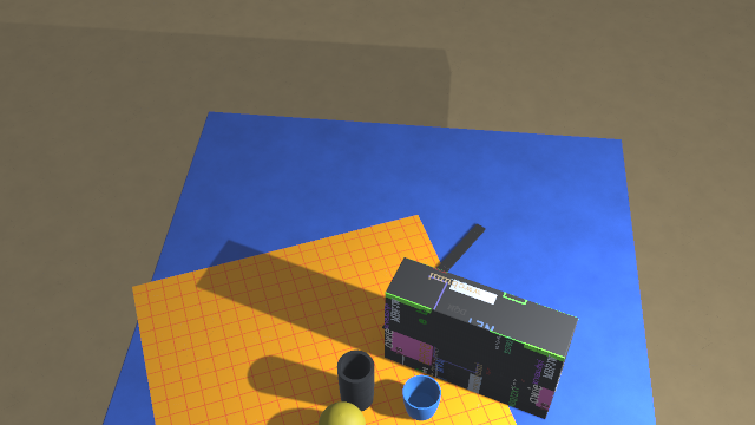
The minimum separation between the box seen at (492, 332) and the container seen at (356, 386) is 2 inches.
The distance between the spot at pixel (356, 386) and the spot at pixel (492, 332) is 7 inches.
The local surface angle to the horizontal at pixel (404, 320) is 90°.
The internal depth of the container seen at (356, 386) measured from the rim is 3 inches.
